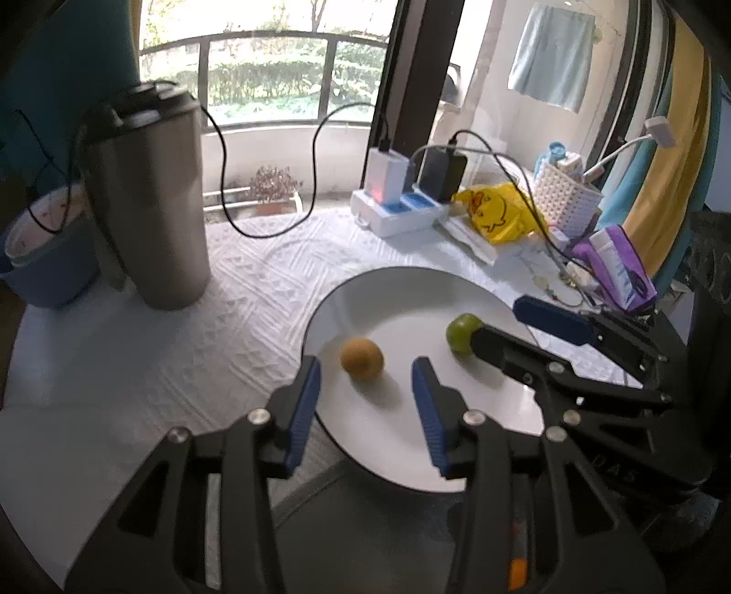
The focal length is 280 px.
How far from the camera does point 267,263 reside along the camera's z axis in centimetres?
25.2

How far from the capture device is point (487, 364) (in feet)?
0.657

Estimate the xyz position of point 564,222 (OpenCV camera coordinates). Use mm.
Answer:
(315, -112, 343)

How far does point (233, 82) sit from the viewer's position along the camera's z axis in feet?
3.691

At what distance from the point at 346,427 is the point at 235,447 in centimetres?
8.8

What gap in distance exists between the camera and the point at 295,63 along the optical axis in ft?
3.896

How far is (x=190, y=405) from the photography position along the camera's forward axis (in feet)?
0.482

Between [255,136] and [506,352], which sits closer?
[506,352]

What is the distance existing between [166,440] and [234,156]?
68.13 inches

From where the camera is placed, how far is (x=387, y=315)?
0.220 metres

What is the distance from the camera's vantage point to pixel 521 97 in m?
1.284

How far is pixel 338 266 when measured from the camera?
26.6 cm

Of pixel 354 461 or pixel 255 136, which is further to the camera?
pixel 255 136

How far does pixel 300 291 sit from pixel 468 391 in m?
0.158

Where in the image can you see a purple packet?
(617, 270)

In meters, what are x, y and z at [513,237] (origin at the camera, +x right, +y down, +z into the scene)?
(0.186, -0.070, 0.305)

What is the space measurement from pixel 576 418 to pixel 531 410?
0.110m

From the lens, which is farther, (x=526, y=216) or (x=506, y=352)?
(x=526, y=216)
